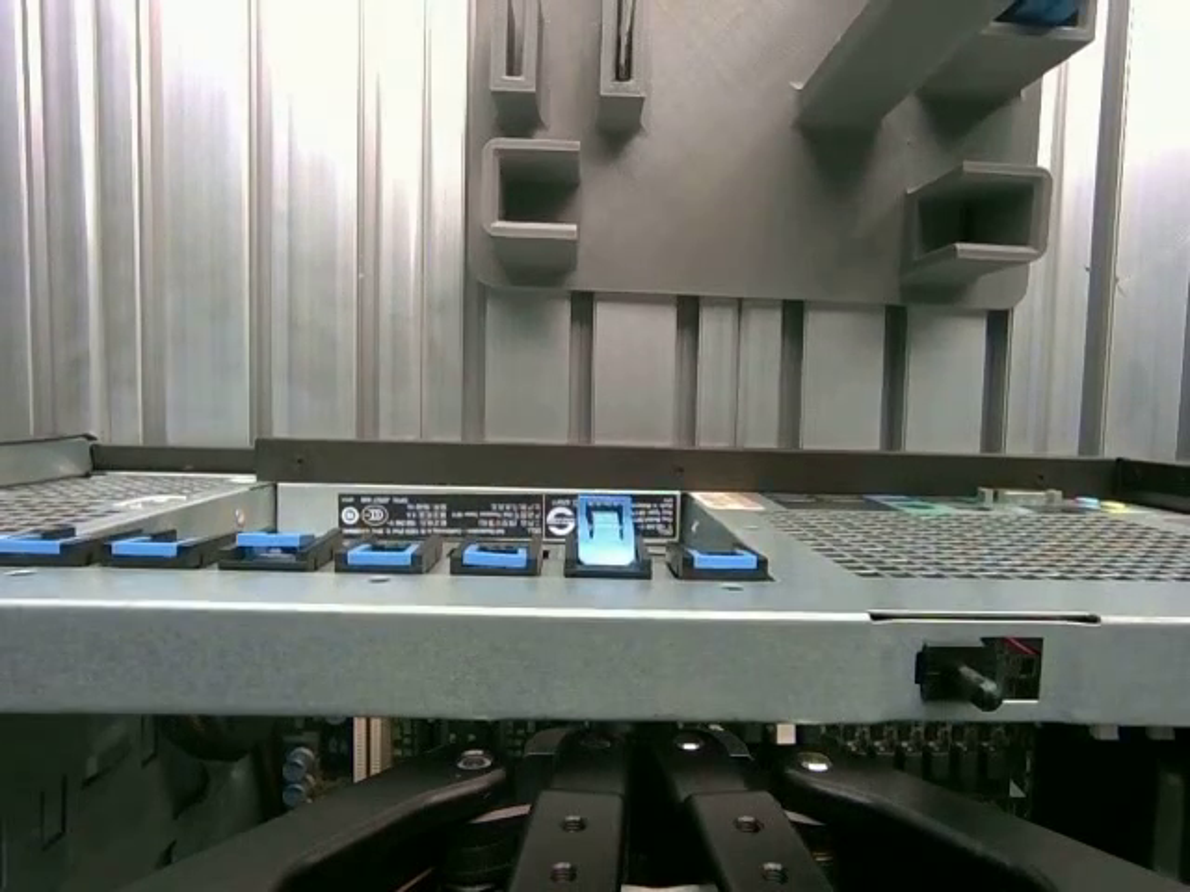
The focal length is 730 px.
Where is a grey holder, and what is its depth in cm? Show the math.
Pixel: (977, 222)
Edges: (906, 223), (1047, 230)
Apparent size = sqrt((1047 - 906)^2 + (230 - 223)^2) = 141 px
True size ≈ 4.7 cm
Depth = focal length * true size / apparent size = 730 * 4.7 / 141 = 24.3 cm
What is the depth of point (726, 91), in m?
0.26
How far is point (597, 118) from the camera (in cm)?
25.7
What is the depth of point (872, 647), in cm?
10.9
